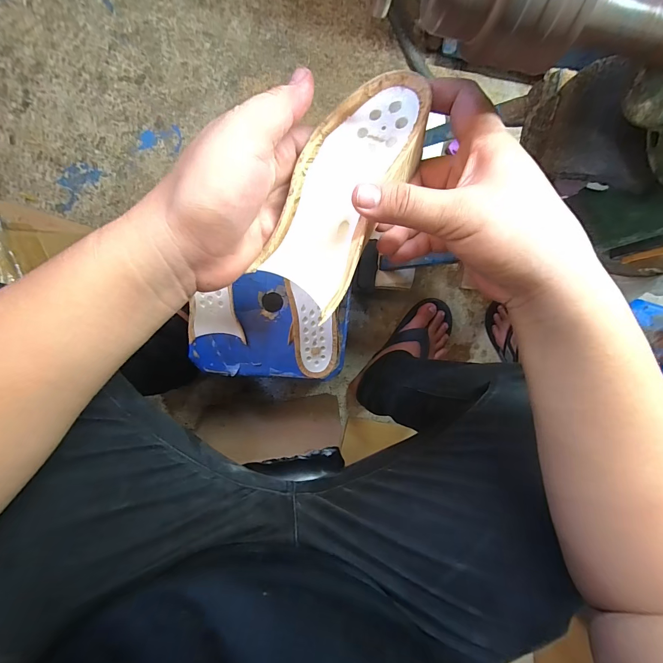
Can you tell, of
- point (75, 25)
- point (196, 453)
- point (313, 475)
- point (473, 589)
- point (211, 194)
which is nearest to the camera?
point (211, 194)

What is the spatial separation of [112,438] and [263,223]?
0.232 metres

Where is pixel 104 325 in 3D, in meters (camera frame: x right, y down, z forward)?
(-0.130, -0.003, 0.194)

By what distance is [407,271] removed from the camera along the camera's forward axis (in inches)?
26.91

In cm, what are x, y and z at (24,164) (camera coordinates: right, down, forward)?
(-59.6, -32.4, 65.7)

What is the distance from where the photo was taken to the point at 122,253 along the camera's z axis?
0.587 ft

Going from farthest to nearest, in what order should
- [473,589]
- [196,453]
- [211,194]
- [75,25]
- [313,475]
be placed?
[75,25] → [313,475] → [196,453] → [473,589] → [211,194]

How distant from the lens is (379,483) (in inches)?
14.93

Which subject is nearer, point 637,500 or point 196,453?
point 637,500

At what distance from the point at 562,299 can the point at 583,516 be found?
162 mm

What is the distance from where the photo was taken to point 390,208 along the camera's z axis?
0.208 metres

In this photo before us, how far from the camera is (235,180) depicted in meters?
0.176

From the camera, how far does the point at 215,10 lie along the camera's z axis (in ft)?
2.100

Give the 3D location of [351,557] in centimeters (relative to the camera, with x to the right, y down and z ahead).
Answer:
(2.0, 22.8, 34.2)

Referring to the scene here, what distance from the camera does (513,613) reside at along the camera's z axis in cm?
30.1

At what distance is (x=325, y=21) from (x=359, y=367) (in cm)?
70.8

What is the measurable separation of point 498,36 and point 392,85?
8.3cm

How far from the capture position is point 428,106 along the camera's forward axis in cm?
22.0

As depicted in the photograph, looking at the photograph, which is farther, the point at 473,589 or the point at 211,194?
the point at 473,589

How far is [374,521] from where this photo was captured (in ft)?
1.153

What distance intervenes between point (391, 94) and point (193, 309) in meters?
0.399

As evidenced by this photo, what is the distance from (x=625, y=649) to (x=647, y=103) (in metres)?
0.336
